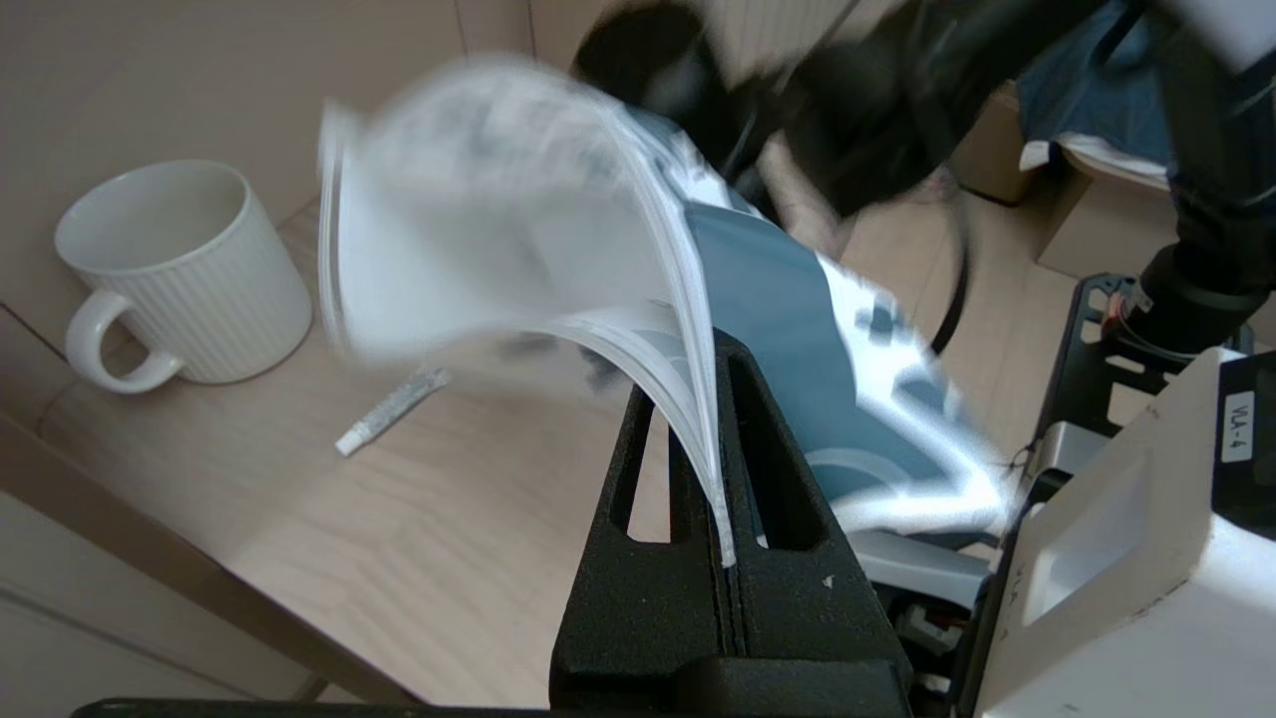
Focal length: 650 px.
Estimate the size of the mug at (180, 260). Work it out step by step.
Real size ~ 12.8 cm
Edge pixels: (170, 162), (194, 382)
Size in pixels = sqrt((194 - 170)**2 + (382 - 162)**2) = 221 px
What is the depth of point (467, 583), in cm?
31.6
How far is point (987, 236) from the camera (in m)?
1.50
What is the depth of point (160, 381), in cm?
35.9
